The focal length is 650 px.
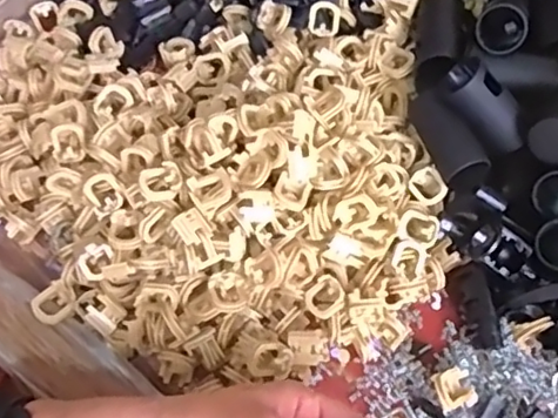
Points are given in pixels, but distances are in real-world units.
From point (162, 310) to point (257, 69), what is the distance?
0.572 feet

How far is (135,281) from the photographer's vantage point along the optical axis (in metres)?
0.417

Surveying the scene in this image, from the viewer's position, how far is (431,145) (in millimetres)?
438

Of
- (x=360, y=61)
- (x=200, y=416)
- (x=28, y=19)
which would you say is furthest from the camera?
(x=28, y=19)

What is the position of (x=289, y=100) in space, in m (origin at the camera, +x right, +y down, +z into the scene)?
(0.007, -0.070, 0.424)

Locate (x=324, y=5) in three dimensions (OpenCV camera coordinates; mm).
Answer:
(32, -144, 462)

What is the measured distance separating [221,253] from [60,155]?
134 mm

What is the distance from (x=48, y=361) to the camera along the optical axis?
0.409m

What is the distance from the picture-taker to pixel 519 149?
1.365 feet

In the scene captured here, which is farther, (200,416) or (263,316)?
(263,316)

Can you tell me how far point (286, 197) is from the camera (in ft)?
1.335

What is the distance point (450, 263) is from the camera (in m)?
0.430

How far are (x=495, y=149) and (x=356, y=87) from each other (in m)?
0.100

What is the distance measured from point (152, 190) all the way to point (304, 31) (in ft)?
0.516

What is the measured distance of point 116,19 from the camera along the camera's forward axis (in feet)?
1.631

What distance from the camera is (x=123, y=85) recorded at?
0.455m

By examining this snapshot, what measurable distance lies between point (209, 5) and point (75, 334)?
0.254 meters

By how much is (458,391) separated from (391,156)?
0.154 meters

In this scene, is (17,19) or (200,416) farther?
(17,19)

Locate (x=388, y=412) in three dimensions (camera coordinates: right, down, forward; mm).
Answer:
(68, 127, 407)

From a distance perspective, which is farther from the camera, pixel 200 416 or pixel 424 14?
pixel 424 14

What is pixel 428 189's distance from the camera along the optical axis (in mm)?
439

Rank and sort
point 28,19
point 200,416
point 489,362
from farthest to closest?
point 28,19 > point 489,362 > point 200,416
